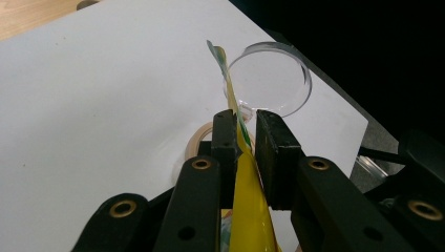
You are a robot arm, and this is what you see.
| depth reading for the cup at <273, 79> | 8.2 in. |
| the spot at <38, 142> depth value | 9.9 in. |
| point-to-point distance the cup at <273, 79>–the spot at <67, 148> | 9.5 in. |
